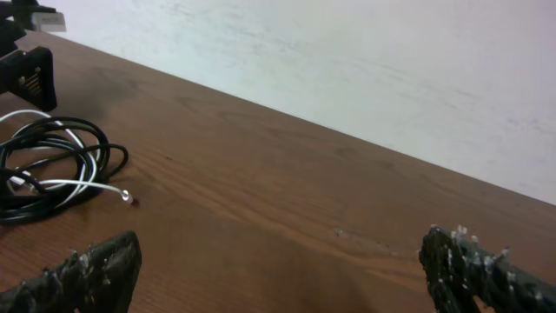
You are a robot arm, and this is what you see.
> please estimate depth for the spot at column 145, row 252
27.6 cm.
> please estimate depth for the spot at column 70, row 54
64.9 cm.
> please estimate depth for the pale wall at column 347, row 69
58.5 cm.
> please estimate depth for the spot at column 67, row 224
27.8 cm.
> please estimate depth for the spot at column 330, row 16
55.1 cm.
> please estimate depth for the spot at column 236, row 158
45.2 cm.
